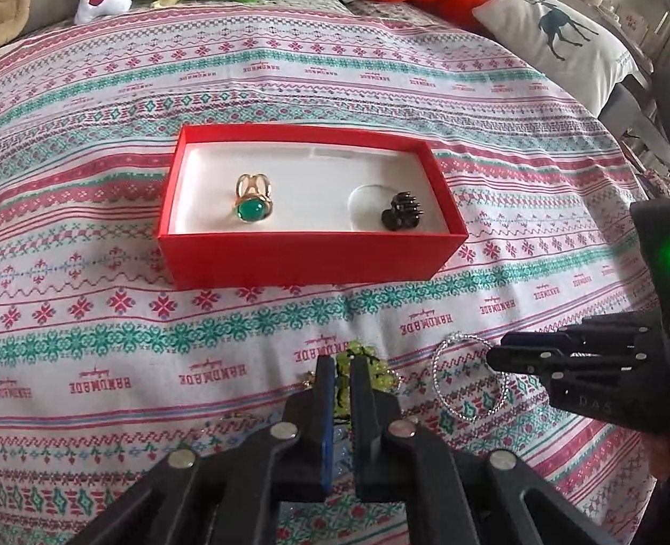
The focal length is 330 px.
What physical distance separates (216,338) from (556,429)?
9.74 inches

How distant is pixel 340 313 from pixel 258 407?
7.7 cm

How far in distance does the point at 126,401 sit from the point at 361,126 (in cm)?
28.9

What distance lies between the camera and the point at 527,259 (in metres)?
0.272

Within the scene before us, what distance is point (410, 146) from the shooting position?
23.3cm

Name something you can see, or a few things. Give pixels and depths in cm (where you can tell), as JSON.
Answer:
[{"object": "red box", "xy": [301, 263], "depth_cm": 18.6}, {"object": "green-stone ring", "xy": [253, 204]}]

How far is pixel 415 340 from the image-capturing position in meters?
0.206

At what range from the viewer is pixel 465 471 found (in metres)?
0.062

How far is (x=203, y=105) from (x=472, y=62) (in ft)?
1.322

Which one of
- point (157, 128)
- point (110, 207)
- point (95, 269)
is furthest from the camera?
point (157, 128)

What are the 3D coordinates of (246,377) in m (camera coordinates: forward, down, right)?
(0.174, 0.059, -0.050)

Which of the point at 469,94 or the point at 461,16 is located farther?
the point at 461,16

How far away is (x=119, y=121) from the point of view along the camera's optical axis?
0.226 meters

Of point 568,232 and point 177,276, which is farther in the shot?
point 568,232

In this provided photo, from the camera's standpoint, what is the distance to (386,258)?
0.644ft

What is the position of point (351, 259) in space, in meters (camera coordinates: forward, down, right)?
(0.192, -0.008, 0.009)

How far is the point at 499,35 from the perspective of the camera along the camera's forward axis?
0.570 meters

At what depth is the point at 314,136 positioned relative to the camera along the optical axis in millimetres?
216
